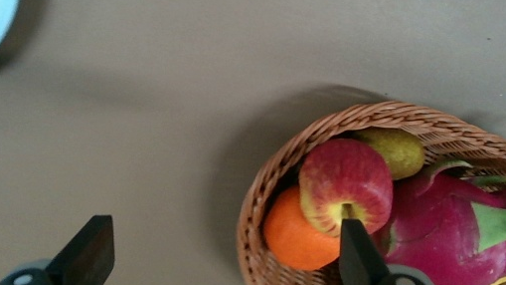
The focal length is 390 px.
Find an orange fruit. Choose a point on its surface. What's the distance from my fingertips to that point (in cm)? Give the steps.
Where the fingertips would meet: at (227, 241), depth ≈ 16.4 cm
Orange fruit: at (300, 247), depth ≈ 31.5 cm
Ahead = object depth - fingertip depth = 31.5 - 16.4 = 15.1 cm
Right of the fingertips ≈ 5.1 cm
Down from the fingertips ≈ 6.3 cm
Total distance = √(ahead² + right² + down²) = √(15.1² + 5.1² + 6.3²) = 17.1 cm
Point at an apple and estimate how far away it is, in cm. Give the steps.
Position in the image: (344, 174)
Edge pixels: (299, 187), (392, 187)
Apparent span = 392 - 299 = 93 px
Actual span ≈ 6.6 cm
Depth = focal length · actual span / apparent span = 390 · 6.6 / 93 = 27.7 cm
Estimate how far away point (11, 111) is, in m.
0.346
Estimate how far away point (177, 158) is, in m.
0.373
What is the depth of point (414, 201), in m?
0.318
